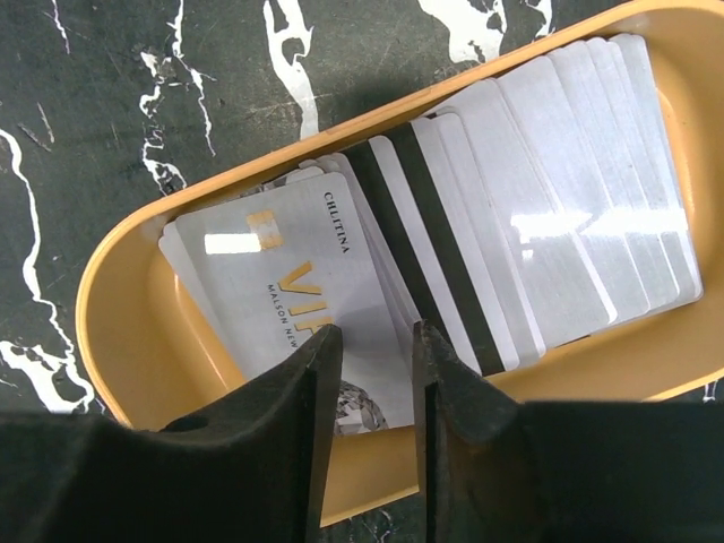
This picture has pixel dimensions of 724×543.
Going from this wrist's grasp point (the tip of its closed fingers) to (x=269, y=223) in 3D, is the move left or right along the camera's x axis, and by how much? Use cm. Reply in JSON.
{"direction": "left", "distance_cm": 2.9}

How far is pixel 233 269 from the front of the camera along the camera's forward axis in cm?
14.4

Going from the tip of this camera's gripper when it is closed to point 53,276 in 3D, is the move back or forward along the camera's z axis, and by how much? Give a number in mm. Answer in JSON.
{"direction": "forward", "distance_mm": 20}

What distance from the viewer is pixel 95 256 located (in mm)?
126

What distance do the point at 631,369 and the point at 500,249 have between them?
0.054 m

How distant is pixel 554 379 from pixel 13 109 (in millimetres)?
185

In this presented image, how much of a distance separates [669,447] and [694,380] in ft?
0.399

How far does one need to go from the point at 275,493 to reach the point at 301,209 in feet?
0.251

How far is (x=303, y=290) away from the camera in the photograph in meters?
0.145

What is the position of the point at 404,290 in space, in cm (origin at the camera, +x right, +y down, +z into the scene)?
(1.3, 0.6, 14.5)

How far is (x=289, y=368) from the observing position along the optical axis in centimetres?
10.8

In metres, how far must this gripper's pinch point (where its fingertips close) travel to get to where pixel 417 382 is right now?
0.024

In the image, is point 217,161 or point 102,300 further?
point 217,161

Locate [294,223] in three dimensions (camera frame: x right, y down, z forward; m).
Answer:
(-0.018, -0.013, 0.138)

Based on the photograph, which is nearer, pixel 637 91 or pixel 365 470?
pixel 637 91

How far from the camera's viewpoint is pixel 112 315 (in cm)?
13.8

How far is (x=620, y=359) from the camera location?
0.145 meters

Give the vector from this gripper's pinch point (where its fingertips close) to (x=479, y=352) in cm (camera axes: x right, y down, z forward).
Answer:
(3.3, 0.6, 0.2)

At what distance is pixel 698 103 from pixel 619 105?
26mm

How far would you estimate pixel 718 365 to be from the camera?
12.5 cm

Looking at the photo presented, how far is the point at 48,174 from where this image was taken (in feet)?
0.522

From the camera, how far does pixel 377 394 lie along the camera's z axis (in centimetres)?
15.1

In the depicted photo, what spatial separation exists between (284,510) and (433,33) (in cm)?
13.2

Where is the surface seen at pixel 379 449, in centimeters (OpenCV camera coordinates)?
(0.6, 5.6, 15.4)
